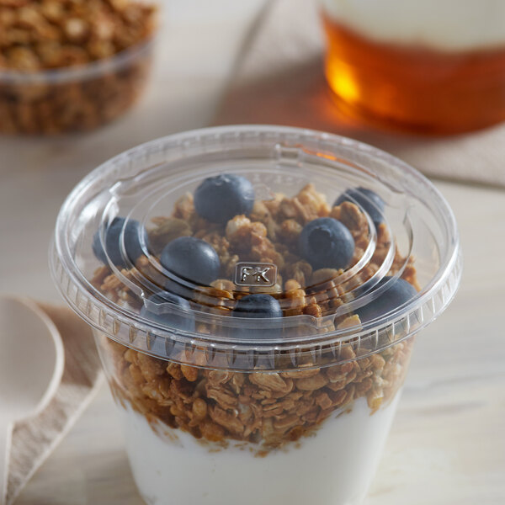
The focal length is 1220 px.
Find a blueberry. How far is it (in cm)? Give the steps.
Position in the image: (387, 299)
Endpoints: (359, 318), (410, 284)
Size in the image = √((410 - 359)² + (318 - 284)²) = 61 px
True size ≈ 1.5 cm
Distance = focal length × true size / size in the image = 1220 × 1.5 / 61 = 30.0 cm
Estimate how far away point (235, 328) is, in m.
0.281
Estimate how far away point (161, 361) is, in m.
0.287
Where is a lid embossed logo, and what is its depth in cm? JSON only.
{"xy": [255, 274], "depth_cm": 29.3}
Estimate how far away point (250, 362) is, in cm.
27.7
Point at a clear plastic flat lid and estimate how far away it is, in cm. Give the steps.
Position in the image: (257, 247)
Endpoints: (55, 247), (455, 251)
Size in the image = √((455 - 55)² + (251 - 247)²) = 400 px
True size ≈ 9.9 cm
Distance = focal length × true size / size in the image = 1220 × 9.9 / 400 = 30.2 cm
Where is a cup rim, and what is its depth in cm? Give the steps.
Position in the image: (194, 340)
Endpoints: (53, 266), (460, 269)
Size in the image = √((460 - 53)² + (269 - 266)²) = 407 px
True size ≈ 9.7 cm
Distance = focal length × true size / size in the image = 1220 × 9.7 / 407 = 29.1 cm
